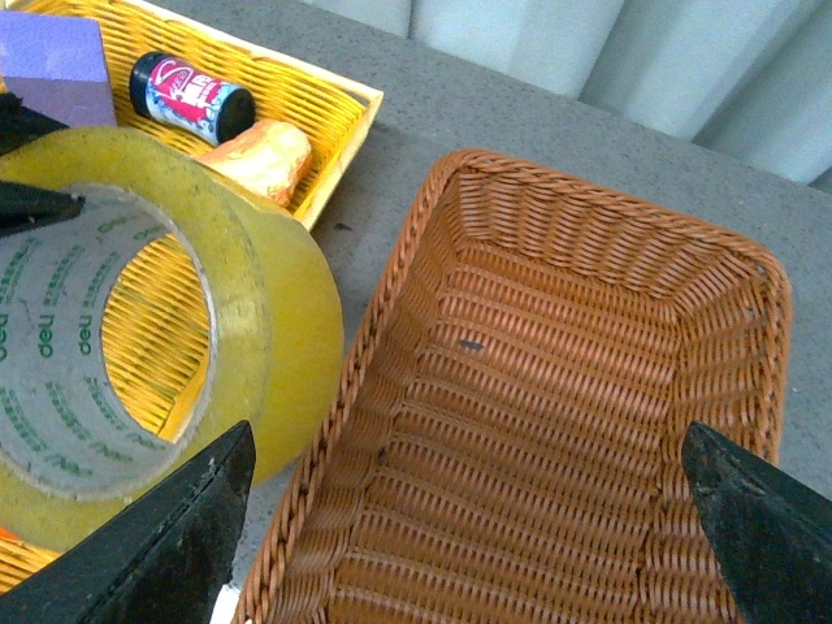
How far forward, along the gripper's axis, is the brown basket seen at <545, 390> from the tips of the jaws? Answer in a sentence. Along the gripper's pointing direction, the brown basket seen at <545, 390> lies ahead of the fingertips by 19.5 cm.
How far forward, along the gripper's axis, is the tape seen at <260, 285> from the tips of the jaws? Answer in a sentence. Along the gripper's pointing direction, the tape seen at <260, 285> lies ahead of the fingertips by 3.3 cm.
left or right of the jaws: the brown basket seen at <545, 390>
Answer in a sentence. Relative to the end effector, the brown basket seen at <545, 390> falls on the right.
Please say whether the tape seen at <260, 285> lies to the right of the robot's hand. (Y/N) N.
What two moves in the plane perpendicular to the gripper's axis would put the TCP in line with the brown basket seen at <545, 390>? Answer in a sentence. The in-plane displacement from the gripper axis to the brown basket seen at <545, 390> amounts to 7.6 cm right and 14.1 cm down.
